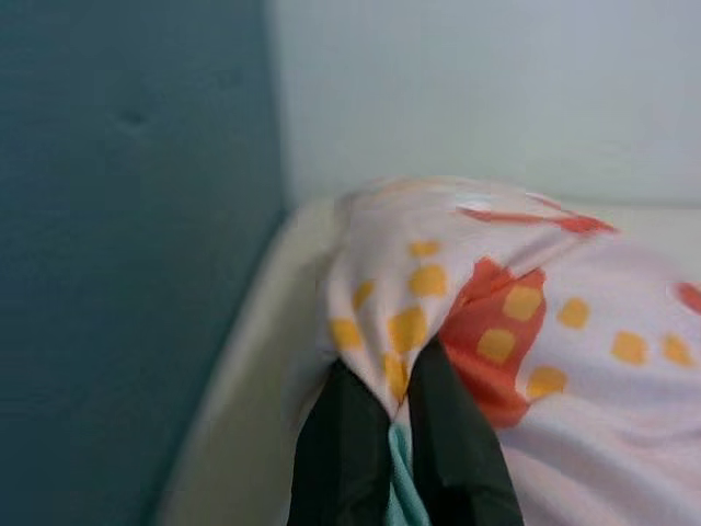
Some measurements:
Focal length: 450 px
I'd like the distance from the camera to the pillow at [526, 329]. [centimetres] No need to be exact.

About 11 centimetres from the camera.

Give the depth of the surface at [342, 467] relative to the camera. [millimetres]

62 millimetres, roughly.

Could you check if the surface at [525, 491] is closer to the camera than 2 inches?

No

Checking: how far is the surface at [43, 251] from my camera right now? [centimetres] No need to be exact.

Somewhere near 23 centimetres.

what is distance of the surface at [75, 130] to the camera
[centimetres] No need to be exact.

That's 26 centimetres.

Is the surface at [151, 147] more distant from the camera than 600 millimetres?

No

